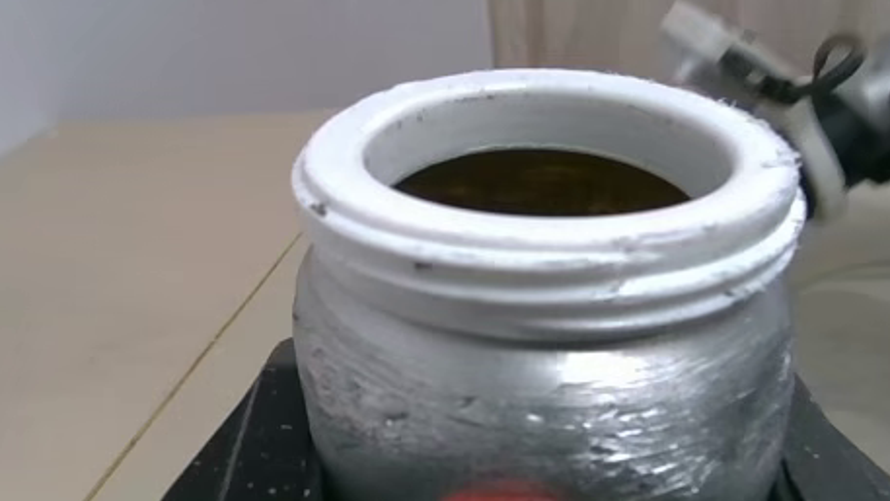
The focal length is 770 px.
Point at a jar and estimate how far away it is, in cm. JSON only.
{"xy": [581, 351], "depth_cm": 5.4}
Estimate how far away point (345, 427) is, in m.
0.06
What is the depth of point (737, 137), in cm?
6.5
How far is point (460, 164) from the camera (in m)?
0.07
